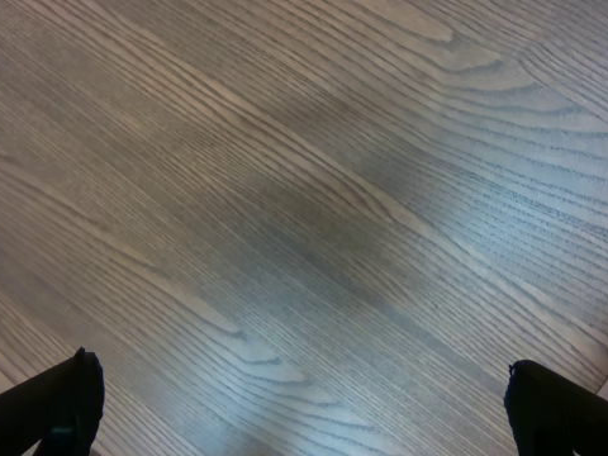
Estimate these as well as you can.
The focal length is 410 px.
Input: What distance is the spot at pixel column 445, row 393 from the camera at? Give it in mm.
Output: 319 mm
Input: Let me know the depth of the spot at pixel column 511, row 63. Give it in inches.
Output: 11.3 in
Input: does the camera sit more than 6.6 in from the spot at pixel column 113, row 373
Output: yes
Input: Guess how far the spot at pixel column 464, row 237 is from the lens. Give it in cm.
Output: 30.4 cm
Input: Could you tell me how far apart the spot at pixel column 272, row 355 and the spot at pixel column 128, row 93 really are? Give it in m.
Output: 0.255 m
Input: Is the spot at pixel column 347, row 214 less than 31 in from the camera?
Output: yes
